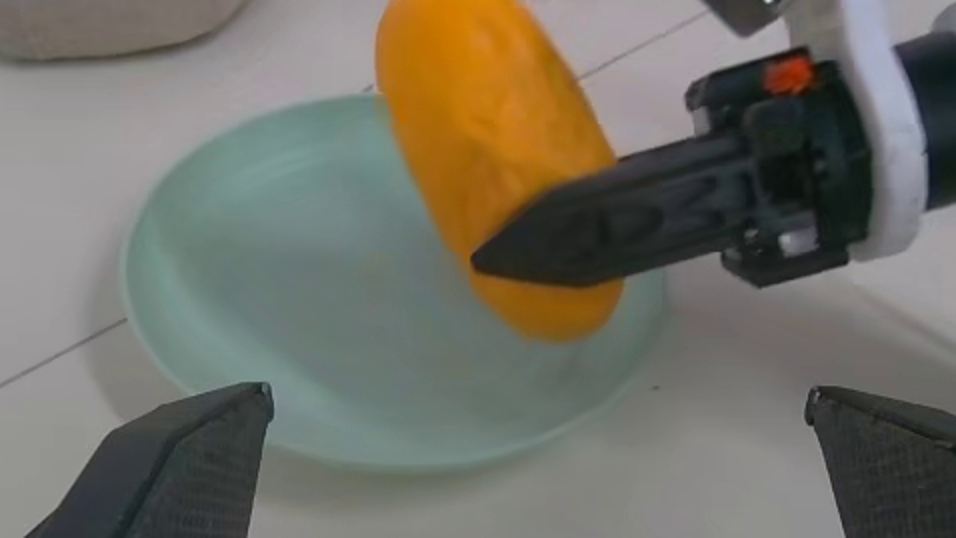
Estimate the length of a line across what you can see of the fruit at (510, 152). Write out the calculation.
Real size: about 5.3 cm
Edge pixels: (420, 195), (593, 113)
Size in pixels = sqrt((593 - 420)^2 + (195 - 113)^2) = 191 px
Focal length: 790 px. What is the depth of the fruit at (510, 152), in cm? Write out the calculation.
Distance = focal length * real size / size in pixels = 790 * 5.3 / 191 = 21.9 cm
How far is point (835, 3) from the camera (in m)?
0.18
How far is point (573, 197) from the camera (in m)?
0.19
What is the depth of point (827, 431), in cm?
10.0
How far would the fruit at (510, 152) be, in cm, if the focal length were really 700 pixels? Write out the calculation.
Distance = focal length * real size / size in pixels = 700 * 5.3 / 191 = 19.4 cm
